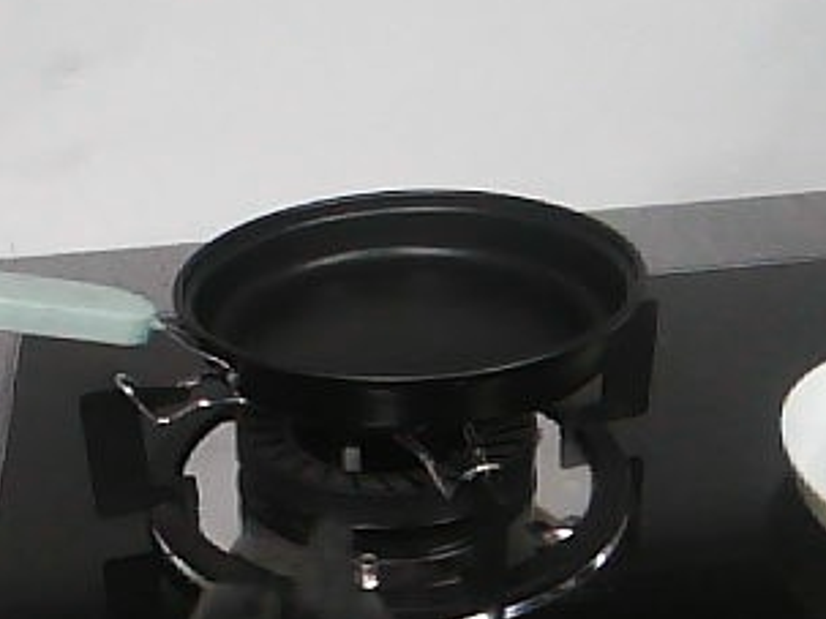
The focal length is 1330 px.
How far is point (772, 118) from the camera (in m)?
0.757
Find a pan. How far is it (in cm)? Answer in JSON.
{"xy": [407, 309], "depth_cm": 51.6}
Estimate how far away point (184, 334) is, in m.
0.452
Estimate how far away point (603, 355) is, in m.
0.435
